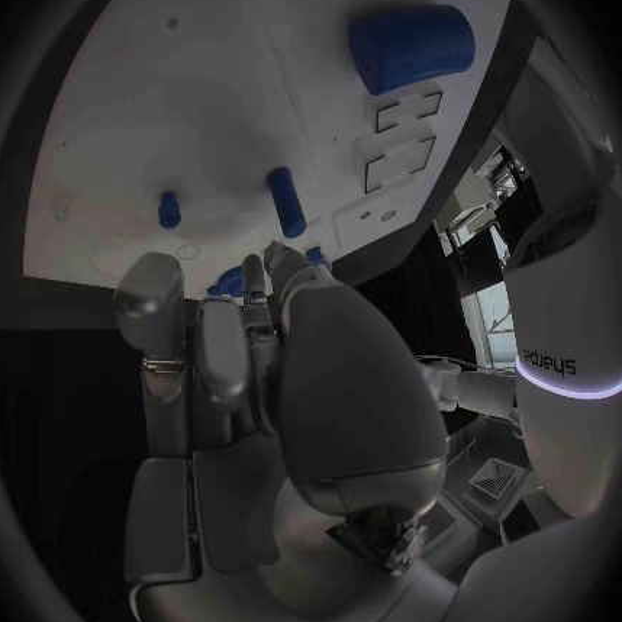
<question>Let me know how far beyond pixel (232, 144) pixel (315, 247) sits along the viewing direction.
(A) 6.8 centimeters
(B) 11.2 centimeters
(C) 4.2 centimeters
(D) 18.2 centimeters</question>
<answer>(D)</answer>
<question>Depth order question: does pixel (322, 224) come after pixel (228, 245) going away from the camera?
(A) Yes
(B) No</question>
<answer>(A)</answer>
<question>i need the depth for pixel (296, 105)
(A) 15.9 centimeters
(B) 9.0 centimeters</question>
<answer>(B)</answer>
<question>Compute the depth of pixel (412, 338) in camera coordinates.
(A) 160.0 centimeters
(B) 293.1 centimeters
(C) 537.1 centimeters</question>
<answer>(A)</answer>
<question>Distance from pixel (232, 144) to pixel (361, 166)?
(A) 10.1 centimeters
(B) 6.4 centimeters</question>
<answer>(A)</answer>
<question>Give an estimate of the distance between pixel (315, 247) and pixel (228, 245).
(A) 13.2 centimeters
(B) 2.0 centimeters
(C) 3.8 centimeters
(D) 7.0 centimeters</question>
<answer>(A)</answer>
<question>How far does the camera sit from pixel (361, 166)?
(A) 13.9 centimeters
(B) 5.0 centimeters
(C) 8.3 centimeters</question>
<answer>(A)</answer>
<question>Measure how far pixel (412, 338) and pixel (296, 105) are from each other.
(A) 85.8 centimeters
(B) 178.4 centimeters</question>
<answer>(B)</answer>
